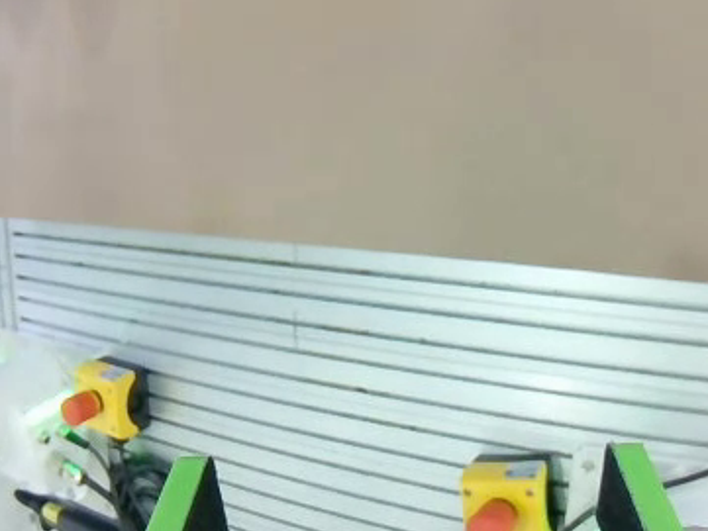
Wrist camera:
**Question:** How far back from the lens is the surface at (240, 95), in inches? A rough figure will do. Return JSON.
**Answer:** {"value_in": 21}

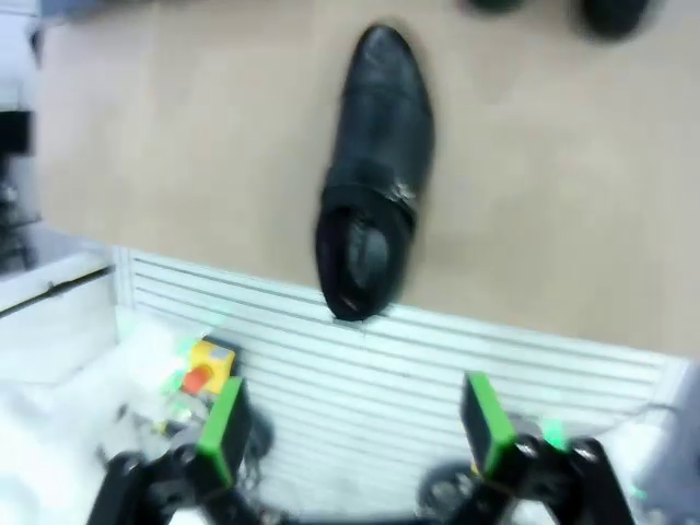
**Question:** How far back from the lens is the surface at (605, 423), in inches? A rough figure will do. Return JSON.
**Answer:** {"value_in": 20}

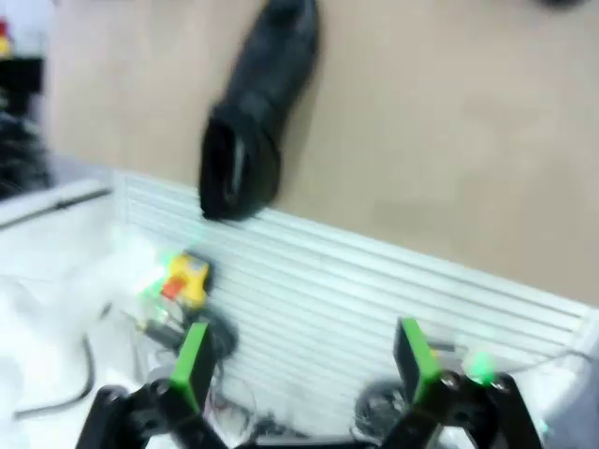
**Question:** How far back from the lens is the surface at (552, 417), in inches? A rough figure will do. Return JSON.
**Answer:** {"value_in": 18}

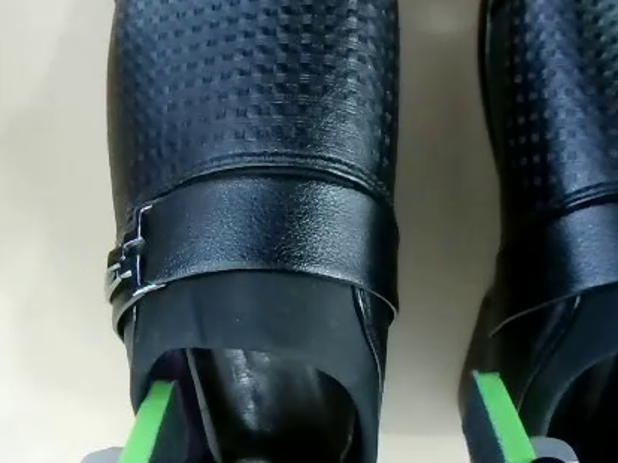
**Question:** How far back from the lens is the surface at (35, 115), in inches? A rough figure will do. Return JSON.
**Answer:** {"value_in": 7}

